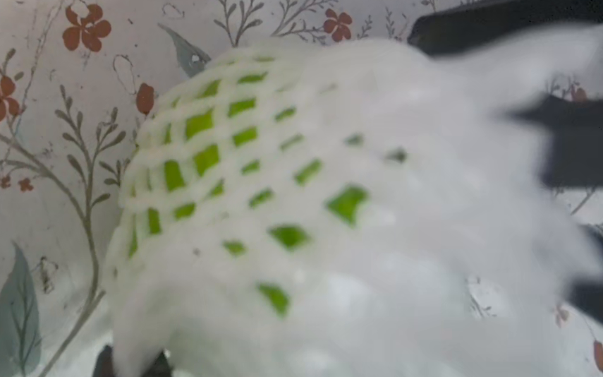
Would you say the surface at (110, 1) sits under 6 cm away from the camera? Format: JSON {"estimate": false}
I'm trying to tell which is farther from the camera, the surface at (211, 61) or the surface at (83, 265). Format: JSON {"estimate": "surface at (211, 61)"}
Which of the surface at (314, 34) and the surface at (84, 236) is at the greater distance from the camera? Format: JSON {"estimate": "surface at (314, 34)"}
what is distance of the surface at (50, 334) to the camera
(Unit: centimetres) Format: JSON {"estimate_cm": 12.0}
